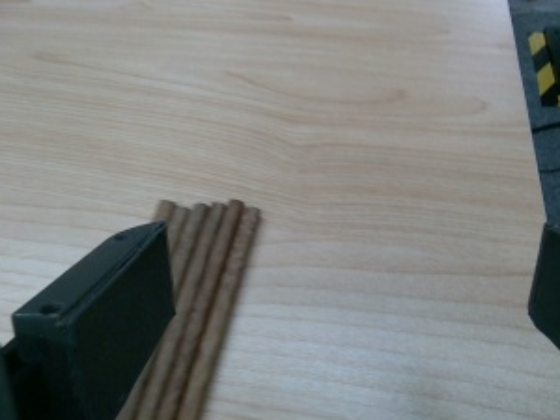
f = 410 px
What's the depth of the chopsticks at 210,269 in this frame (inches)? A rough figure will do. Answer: about 6 inches
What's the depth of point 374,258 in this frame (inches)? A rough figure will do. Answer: about 6 inches
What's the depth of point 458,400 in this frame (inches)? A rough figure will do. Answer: about 5 inches
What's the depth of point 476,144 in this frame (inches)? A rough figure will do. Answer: about 7 inches
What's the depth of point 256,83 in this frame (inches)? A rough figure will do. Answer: about 9 inches
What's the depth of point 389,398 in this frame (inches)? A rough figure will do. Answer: about 5 inches
